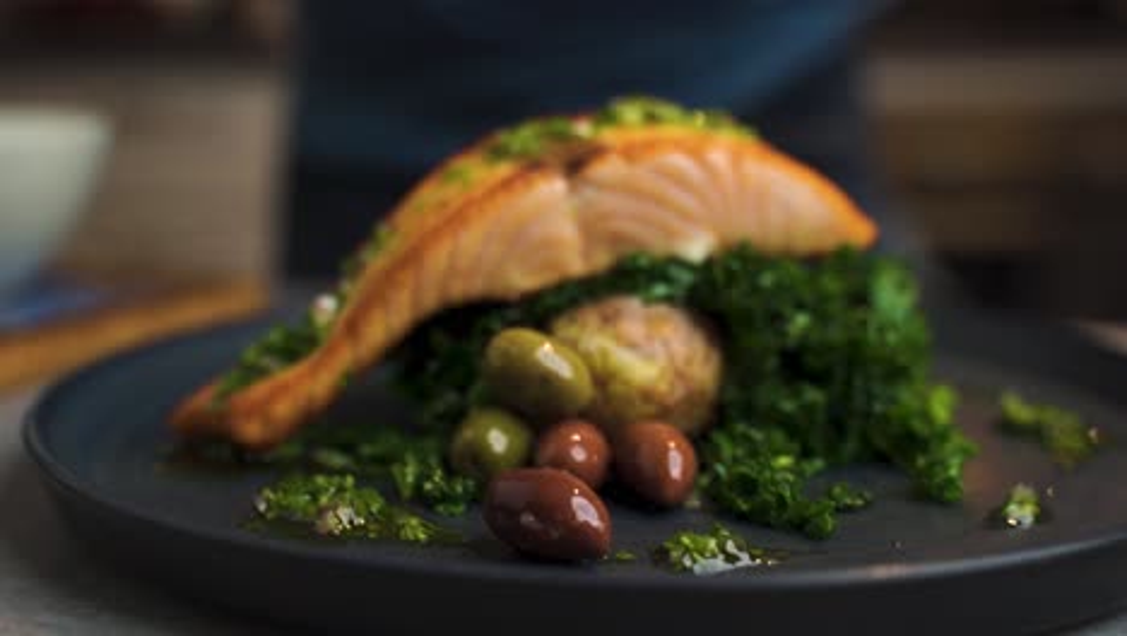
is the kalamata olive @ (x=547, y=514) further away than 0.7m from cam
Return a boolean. False
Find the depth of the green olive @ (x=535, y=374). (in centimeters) 47.8cm
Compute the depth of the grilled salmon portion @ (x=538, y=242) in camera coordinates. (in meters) 0.509m
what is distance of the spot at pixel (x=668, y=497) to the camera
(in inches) 17.7in
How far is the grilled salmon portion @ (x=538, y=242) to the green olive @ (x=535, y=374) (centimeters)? 4.2cm
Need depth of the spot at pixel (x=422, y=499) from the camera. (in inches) 17.9in
